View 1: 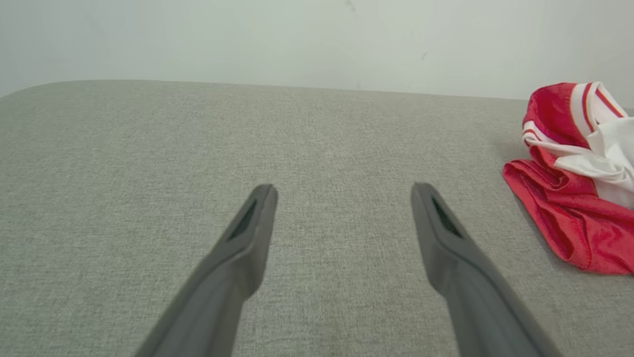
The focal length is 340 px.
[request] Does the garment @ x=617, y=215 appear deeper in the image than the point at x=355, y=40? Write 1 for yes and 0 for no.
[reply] 0
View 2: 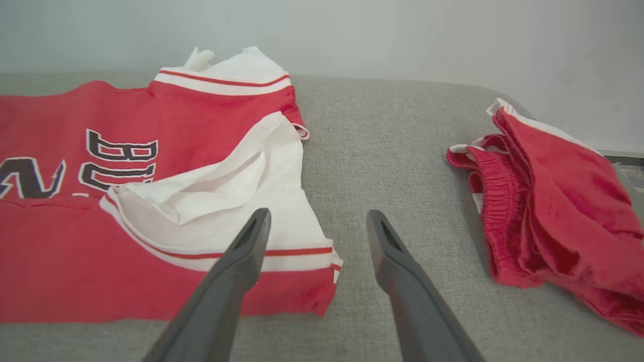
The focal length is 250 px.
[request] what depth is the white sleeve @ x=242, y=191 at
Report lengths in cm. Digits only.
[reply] 17.8
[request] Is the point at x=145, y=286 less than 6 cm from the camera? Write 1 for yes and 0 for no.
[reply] 0
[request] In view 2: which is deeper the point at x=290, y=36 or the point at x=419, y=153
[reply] point at x=290, y=36
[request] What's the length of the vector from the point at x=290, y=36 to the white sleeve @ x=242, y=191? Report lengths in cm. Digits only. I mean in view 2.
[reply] 39.9
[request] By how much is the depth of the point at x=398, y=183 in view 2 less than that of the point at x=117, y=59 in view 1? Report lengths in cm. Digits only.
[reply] 36.7
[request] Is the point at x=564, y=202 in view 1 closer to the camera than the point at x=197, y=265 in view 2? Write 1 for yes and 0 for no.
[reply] 0
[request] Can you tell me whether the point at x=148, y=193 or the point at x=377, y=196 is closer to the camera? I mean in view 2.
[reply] point at x=148, y=193
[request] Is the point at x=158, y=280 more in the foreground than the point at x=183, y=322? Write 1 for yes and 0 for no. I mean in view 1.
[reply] 0
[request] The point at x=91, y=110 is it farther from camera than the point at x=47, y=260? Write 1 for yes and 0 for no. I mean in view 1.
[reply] 1
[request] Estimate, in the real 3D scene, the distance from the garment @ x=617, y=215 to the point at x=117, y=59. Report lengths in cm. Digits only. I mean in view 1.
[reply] 71.3
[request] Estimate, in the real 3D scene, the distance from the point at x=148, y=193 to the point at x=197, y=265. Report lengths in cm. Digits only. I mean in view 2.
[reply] 5.8
